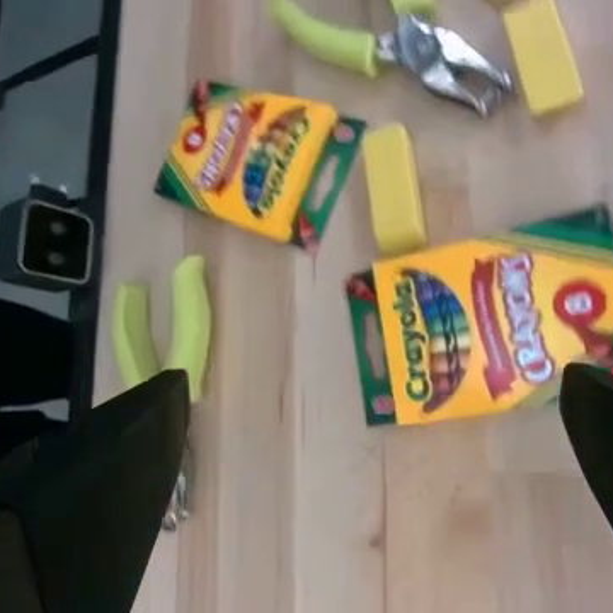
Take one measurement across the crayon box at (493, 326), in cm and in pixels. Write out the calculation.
Actual size ≈ 6.7 cm
Edges: (475, 241), (511, 408)
Size in the image = √((511 − 475)² + (408 − 241)²) = 171 px
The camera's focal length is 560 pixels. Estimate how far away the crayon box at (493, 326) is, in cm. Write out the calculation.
Distance from the camera = focal length × actual size ÷ size in the image = 560 × 6.7 ÷ 171 = 21.9 cm
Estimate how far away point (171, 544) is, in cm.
28.2
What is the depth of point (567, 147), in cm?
22.6
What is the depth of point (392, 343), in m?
0.23
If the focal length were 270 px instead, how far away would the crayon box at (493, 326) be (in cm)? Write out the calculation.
Distance from the camera = focal length × actual size ÷ size in the image = 270 × 6.7 ÷ 171 = 10.6 cm
